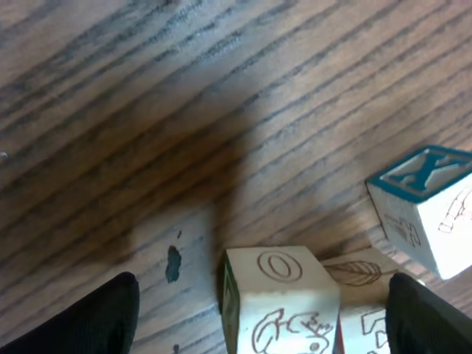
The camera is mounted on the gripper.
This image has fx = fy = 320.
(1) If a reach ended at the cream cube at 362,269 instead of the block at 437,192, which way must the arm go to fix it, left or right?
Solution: right
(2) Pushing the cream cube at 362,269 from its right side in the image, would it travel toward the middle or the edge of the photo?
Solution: the middle
